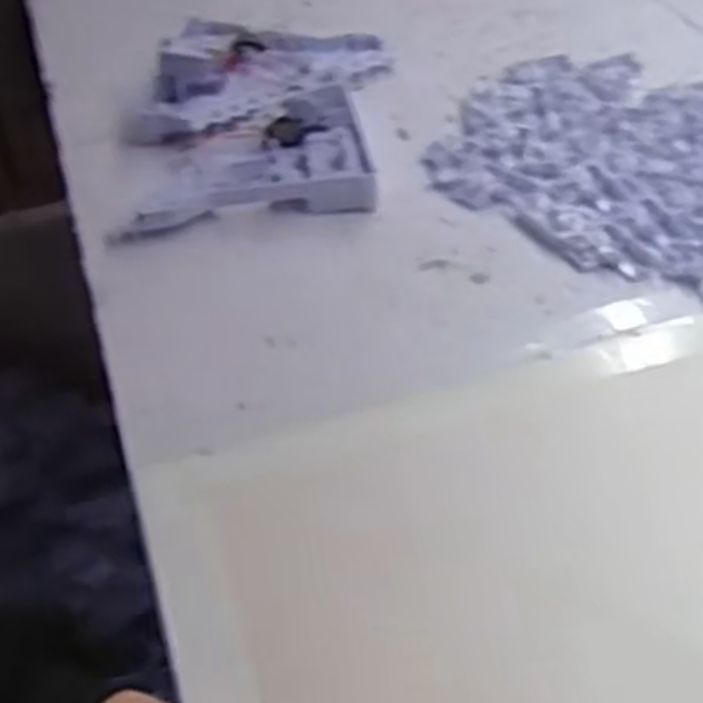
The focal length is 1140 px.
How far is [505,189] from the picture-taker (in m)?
0.72

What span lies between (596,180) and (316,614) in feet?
1.16

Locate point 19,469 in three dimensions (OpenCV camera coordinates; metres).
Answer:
(-0.357, 0.127, 1.266)

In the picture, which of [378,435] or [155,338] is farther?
[155,338]

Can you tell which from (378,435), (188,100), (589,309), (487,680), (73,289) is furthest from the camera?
(73,289)

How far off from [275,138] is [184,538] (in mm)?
315

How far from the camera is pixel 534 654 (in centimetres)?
49.7

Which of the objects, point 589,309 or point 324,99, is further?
point 324,99

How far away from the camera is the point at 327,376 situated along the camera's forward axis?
619 millimetres

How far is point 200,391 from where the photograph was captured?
2.021 feet

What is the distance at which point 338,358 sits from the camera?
62.9cm

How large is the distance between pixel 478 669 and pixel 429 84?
47.8 cm

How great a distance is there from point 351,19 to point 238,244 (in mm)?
297

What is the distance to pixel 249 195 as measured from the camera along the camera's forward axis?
716mm

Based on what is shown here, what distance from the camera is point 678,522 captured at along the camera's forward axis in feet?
1.75

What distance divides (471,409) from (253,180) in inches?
8.64

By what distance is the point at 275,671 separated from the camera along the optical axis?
490 millimetres

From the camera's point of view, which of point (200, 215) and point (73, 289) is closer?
point (200, 215)

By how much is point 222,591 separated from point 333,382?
0.14 meters

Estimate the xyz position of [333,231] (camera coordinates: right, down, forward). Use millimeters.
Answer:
(-11, -75, 713)

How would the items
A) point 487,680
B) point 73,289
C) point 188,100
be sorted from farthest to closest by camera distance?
point 73,289 > point 188,100 > point 487,680

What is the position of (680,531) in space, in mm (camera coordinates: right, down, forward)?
(156, 85, 530)

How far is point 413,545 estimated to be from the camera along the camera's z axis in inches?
21.05
